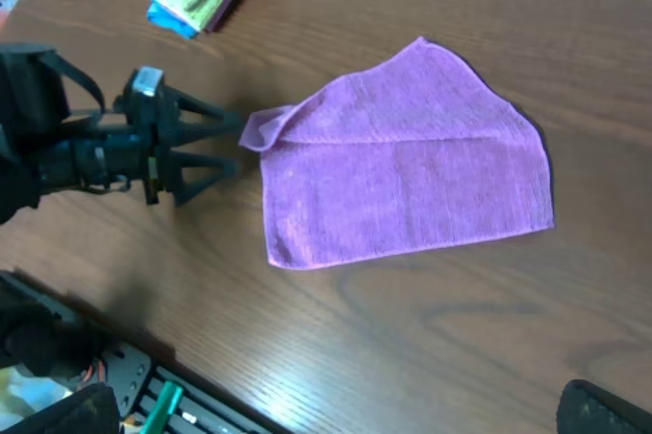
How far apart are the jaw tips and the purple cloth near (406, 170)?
It's 0.416 m.
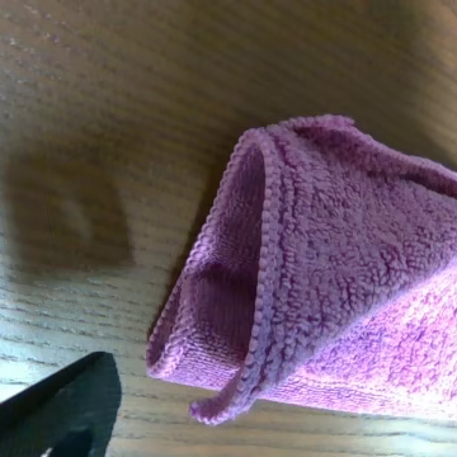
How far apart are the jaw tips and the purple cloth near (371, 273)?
It's 0.035 m.
